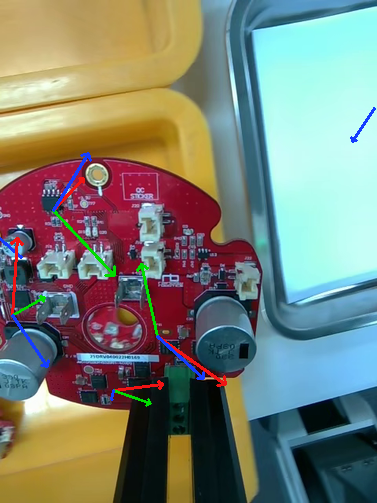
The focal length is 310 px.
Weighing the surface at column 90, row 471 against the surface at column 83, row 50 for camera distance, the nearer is the surface at column 83, row 50.
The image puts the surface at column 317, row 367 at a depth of 295 mm.
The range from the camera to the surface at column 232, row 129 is 227 mm.
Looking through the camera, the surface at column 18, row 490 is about 268 mm away.
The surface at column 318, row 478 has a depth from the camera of 480 mm.
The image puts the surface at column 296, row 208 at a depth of 247 mm.
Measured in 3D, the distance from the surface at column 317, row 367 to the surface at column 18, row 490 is 291 mm.
